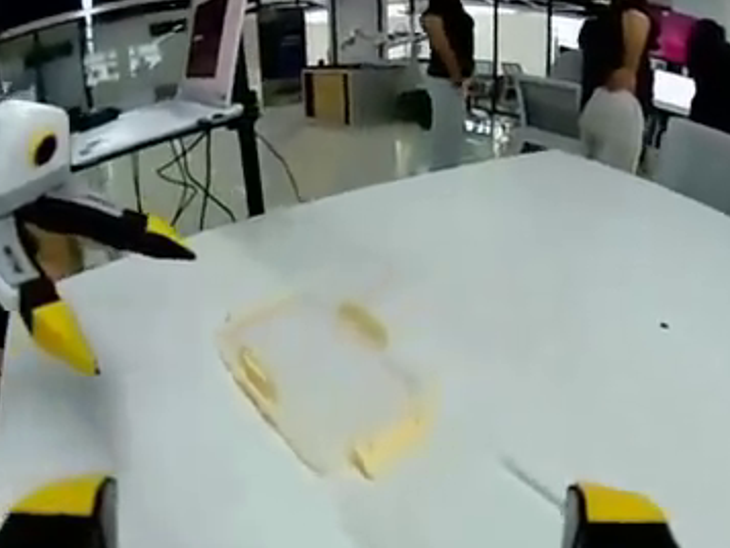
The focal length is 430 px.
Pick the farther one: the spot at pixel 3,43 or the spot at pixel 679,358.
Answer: The spot at pixel 3,43.
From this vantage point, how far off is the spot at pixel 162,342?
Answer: 358 millimeters.
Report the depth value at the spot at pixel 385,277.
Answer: 452 millimeters.
